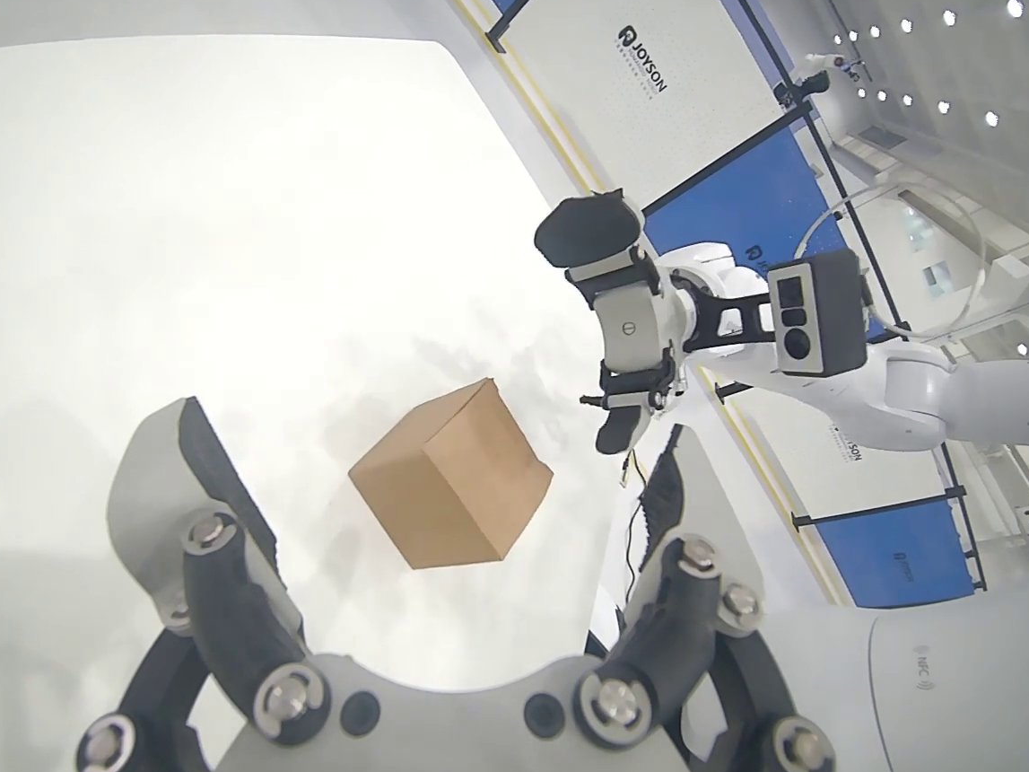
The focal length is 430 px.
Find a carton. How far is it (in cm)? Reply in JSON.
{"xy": [453, 487], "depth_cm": 23.3}
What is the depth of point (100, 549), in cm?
18.0
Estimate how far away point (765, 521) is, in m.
3.048
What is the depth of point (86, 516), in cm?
18.0
